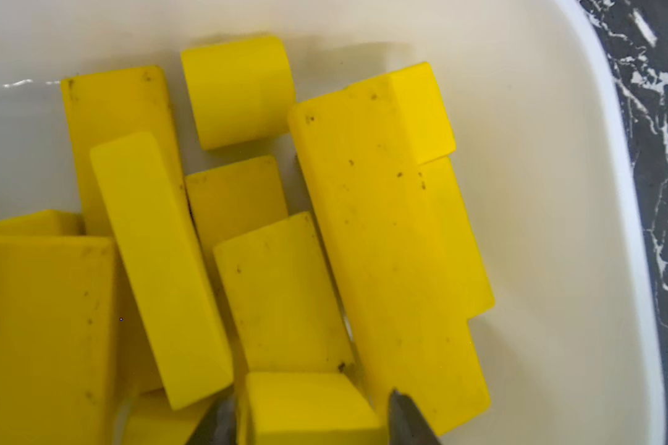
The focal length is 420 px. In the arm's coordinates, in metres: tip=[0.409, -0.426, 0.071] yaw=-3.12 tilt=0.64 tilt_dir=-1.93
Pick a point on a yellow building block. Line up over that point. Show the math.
Yellow building block: at (37, 369)
Spot straight below the gripper: (315, 418)
Gap right in the image ≈ -0.060 m
Gap up in the image ≈ 0.012 m
Image right, in the arm's axes = (cos(yaw), sin(yaw)) = (cos(-3.12), sin(-3.12)) = (-1.000, -0.022)
Image up, in the arm's axes = (-sin(yaw), cos(yaw)) = (0.022, -1.000)
Move = gap right * image right + gap up * image up = -0.060 * (-1.000, -0.022) + 0.012 * (0.022, -1.000) = (0.060, -0.011) m
Goal = tip + move = (0.409, -0.426) + (0.060, -0.011) = (0.469, -0.437) m
Length of the move = sqrt(0.060^2 + (-0.011)^2) = 0.061 m
Already lined up (within 0.02 m)? 0.061 >= 0.02, so no
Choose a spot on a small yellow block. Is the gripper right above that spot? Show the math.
Small yellow block: at (239, 73)
Spot straight below the gripper: (315, 418)
Gap right in the image ≈ -0.016 m
Gap up in the image ≈ 0.082 m
Image right, in the arm's axes = (cos(yaw), sin(yaw)) = (cos(-3.12), sin(-3.12)) = (-1.000, -0.022)
Image up, in the arm's axes = (-sin(yaw), cos(yaw)) = (0.022, -1.000)
Move = gap right * image right + gap up * image up = -0.016 * (-1.000, -0.022) + 0.082 * (0.022, -1.000) = (0.018, -0.082) m
Goal = tip + move = (0.409, -0.426) + (0.018, -0.082) = (0.427, -0.508) m
Length of the move = sqrt(0.018^2 + (-0.082)^2) = 0.084 m
Lined up (within 0.02 m)? 0.084 >= 0.02, so no
